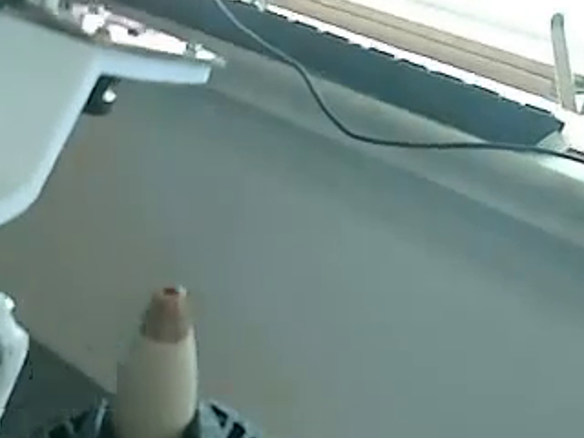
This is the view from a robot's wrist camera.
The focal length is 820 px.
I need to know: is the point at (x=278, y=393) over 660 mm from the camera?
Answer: No.
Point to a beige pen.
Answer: (x=152, y=375)
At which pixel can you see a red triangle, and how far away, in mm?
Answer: Not in frame.
